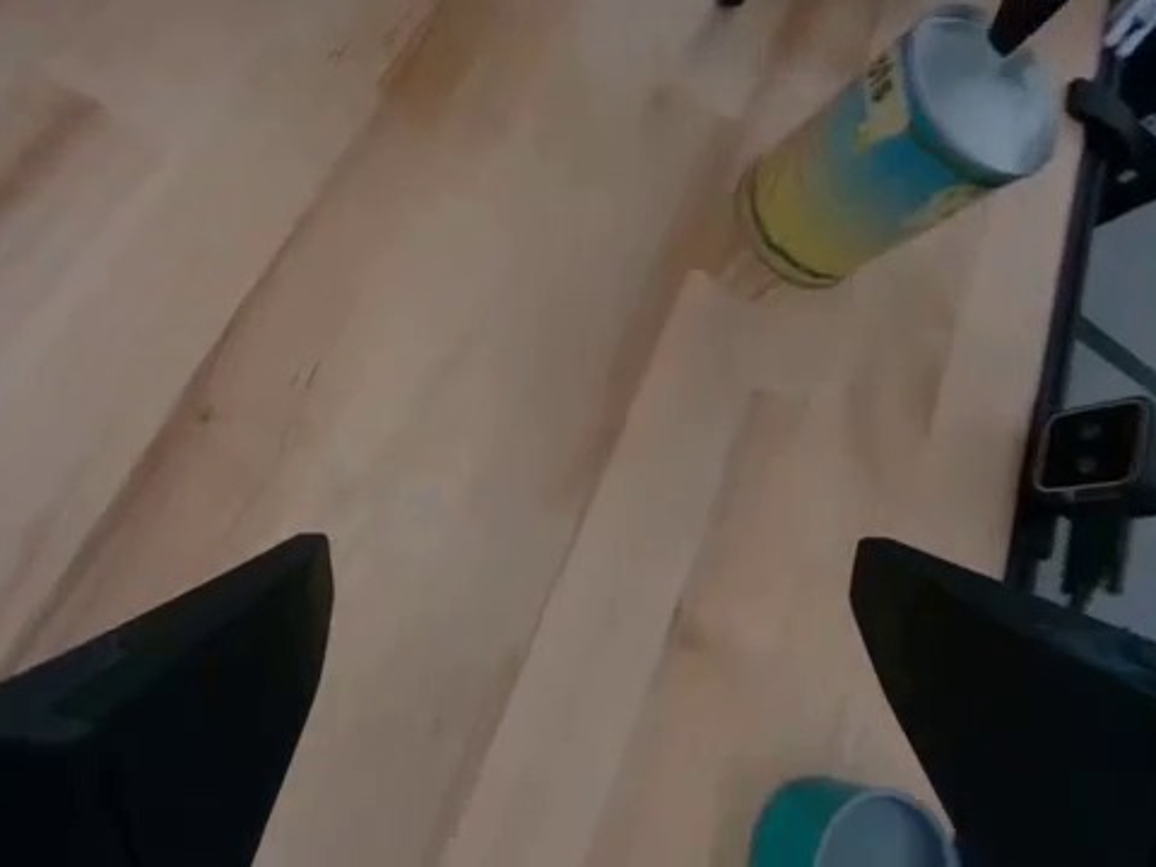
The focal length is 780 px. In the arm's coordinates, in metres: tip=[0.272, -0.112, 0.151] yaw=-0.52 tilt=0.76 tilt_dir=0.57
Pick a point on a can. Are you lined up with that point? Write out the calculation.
Can: pixel (892, 155)
Going straight down, the gripper lands at: (371, 638)
Error right in the picture ~ 0.153 m
Error up in the picture ~ 0.164 m
Picture right, in the arm's axes = (cos(yaw), sin(yaw)) = (cos(-0.52), sin(-0.52)) = (0.868, -0.497)
Picture up, in the arm's axes = (-sin(yaw), cos(yaw)) = (0.497, 0.868)
Move = error right * picture right + error up * picture up = 0.153 * (0.868, -0.497) + 0.164 * (0.497, 0.868) = (0.214, 0.066) m
Goal = tip + move = (0.272, -0.112) + (0.214, 0.066) = (0.486, -0.046) m
Distance to move = sqrt(0.214**2 + 0.066**2) = 0.224 m
Lined up (within 0.02 m)? 0.224 >= 0.02, so no
